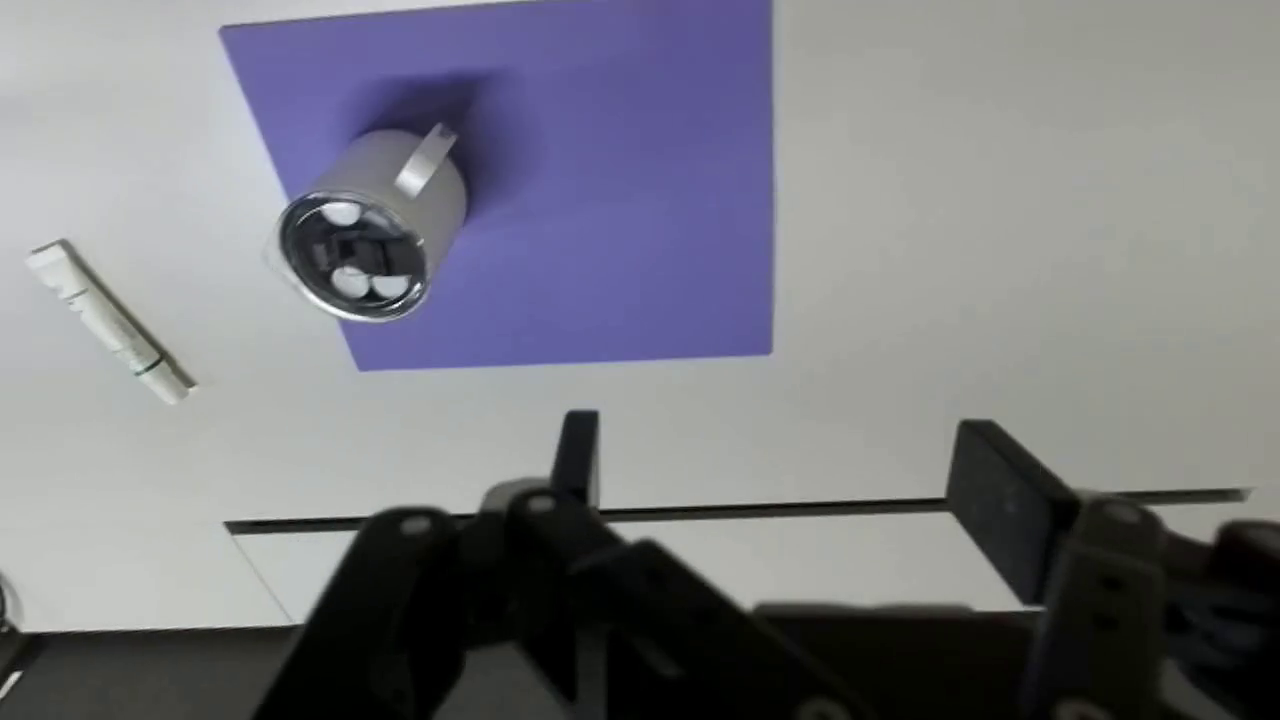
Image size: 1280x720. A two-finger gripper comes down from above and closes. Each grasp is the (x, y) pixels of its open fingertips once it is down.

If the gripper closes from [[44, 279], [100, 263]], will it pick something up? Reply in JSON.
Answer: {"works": false, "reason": "off_balance"}

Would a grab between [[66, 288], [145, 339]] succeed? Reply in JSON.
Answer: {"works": false, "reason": "too_narrow"}

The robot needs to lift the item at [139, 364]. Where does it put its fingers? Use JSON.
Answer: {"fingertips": [[77, 325], [136, 302]]}

